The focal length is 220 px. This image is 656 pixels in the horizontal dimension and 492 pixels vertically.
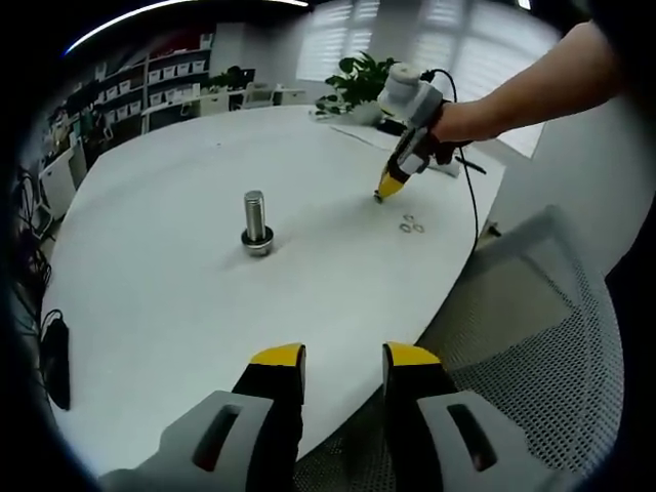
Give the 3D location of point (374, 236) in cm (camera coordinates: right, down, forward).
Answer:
(4.5, -1.8, 28.3)

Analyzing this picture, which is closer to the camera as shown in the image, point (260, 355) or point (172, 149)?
point (260, 355)

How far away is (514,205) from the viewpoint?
1748 millimetres

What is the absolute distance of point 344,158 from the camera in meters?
0.48

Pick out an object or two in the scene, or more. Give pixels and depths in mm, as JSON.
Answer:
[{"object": "white table", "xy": [185, 308], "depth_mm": 162}, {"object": "stud", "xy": [256, 221], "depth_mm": 201}]

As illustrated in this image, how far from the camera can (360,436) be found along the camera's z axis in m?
0.12

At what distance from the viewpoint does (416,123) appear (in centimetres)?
22.5

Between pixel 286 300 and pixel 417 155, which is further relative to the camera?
pixel 417 155

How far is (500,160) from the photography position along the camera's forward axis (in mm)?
1701

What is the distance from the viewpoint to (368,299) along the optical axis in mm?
210

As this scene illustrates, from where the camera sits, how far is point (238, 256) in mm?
219

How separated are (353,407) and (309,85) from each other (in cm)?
441.5

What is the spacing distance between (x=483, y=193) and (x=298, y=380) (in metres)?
0.69

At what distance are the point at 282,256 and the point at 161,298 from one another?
0.14 m

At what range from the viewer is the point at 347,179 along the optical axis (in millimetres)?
394

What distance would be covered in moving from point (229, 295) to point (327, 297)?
0.10 m

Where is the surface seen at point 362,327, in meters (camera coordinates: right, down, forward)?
(0.020, 0.070, 0.188)

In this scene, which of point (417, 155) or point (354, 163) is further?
point (354, 163)
